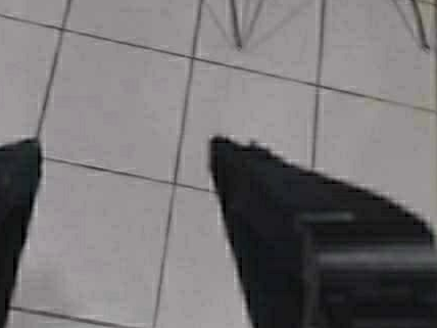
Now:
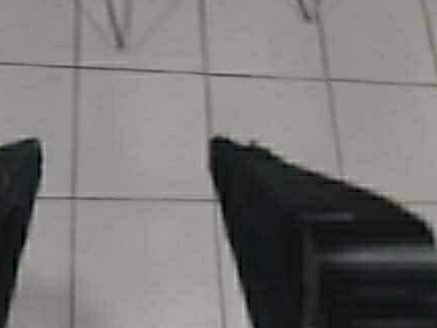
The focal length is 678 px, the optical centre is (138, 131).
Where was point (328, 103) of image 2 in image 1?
[435, 135]
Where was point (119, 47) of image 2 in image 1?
[237, 46]
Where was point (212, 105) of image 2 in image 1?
[320, 118]
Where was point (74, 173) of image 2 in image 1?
[176, 161]
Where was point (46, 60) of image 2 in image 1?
[164, 47]
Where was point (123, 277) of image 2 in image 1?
[210, 270]
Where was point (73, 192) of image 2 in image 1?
[173, 179]
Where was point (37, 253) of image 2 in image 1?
[131, 232]
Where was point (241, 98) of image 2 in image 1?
[349, 116]
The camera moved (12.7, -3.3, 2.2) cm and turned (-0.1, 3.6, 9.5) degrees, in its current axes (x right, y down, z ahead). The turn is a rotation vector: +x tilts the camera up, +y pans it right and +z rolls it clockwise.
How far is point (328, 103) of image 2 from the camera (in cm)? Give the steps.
In image 1: (435, 135)
Lens distortion: small
With the camera's turn undone = (435, 135) rotated by (0.1, -3.6, -9.5) degrees = (382, 89)
Parallax in x = 382 − 328 = 54 px
Pixels from centre = 382 − 138 = 244 px
Depth = (focal length × move right − pixels from centre × move ahead) / parallax = (678 × 12.7 − 244 × 2.2) / 54 = (8610.6 − 536.8) / 54 = 8073.8 / 54 = 149.5 cm
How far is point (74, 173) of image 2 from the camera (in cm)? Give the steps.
In image 1: (176, 161)
Lens distortion: small
With the camera's turn undone = (176, 161) rotated by (0.1, -3.6, -9.5) degrees = (138, 157)
Parallax in x = 138 − 74 = 64 px
Pixels from centre = 138 − 138 = 0 px
Depth = (focal length × move right − pixels from centre × move ahead) / parallax = (678 × 12.7 − 0 × 2.2) / 64 = (8610.6 − 0) / 64 = 8610.6 / 64 = 134.5 cm
